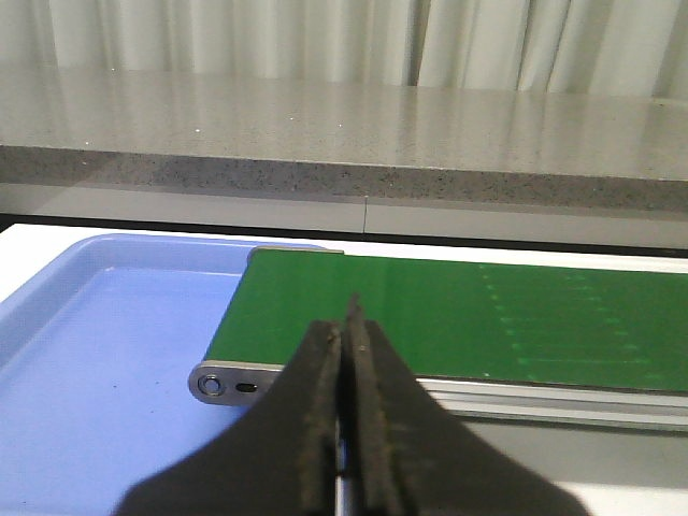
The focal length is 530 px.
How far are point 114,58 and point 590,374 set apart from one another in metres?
1.164

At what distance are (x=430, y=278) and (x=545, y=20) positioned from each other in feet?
2.941

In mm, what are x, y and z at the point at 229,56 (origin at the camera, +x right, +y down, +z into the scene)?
(-250, -385, 1149)

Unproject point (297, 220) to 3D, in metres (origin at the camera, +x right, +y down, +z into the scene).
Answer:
(-0.058, -0.016, 0.638)

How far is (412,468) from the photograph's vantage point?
0.065 m

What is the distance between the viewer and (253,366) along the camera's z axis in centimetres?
30.6

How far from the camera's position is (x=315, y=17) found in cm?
112.7

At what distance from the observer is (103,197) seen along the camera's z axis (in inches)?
24.56

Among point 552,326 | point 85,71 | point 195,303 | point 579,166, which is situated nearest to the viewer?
point 552,326

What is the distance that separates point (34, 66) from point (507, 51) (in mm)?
1012

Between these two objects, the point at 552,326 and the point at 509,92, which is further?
the point at 509,92

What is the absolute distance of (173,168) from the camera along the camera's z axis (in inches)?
23.69

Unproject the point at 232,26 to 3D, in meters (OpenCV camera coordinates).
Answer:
(-0.238, -0.440, 1.123)

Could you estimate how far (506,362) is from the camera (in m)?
0.321

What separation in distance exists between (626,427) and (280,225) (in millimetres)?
418

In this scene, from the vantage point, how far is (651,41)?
3.630 ft

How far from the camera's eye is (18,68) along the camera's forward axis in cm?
110.8

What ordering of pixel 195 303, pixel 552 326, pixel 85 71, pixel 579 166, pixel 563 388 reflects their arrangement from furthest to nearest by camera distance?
1. pixel 85 71
2. pixel 579 166
3. pixel 195 303
4. pixel 552 326
5. pixel 563 388

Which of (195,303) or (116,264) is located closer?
(195,303)

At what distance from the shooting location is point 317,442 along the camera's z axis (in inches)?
2.76

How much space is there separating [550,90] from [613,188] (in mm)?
623

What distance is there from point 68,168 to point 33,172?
0.136 feet

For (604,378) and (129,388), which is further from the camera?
(129,388)
